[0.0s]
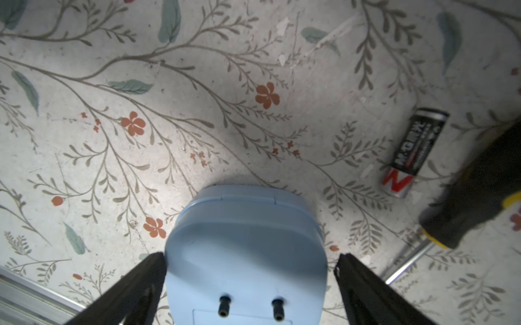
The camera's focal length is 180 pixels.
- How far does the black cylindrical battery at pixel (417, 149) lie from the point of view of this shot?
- 0.098 m
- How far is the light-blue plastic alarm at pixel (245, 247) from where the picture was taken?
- 0.091 m
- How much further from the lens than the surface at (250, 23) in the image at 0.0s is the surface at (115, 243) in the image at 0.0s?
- 0.049 m
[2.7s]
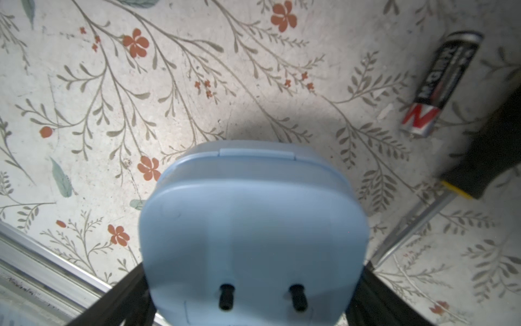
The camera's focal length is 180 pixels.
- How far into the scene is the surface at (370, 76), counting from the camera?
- 0.103 m
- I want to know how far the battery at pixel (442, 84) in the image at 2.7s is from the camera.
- 0.090 m
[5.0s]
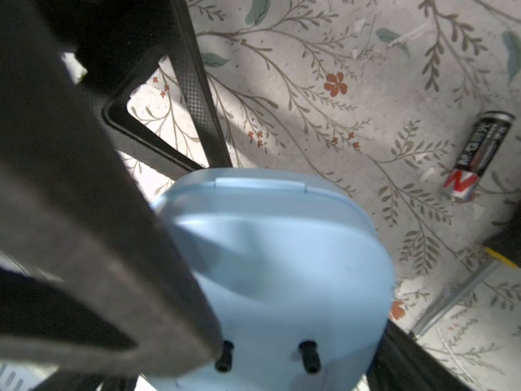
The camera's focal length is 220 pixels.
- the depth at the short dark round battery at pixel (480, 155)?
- 0.122 m
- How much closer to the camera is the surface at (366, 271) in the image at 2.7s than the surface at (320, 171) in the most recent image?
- 0.068 m
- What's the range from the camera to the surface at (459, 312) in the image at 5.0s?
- 0.147 m
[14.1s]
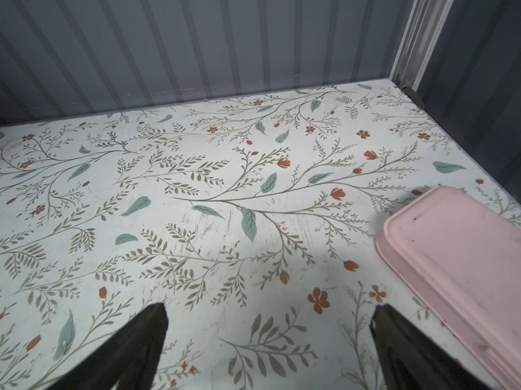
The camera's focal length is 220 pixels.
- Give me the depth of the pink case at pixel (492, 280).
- 0.139 m
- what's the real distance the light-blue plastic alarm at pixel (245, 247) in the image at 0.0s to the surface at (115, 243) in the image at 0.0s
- 0.124 m
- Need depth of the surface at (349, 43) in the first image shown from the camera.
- 0.098 m
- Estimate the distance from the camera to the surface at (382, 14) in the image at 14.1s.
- 0.337 m
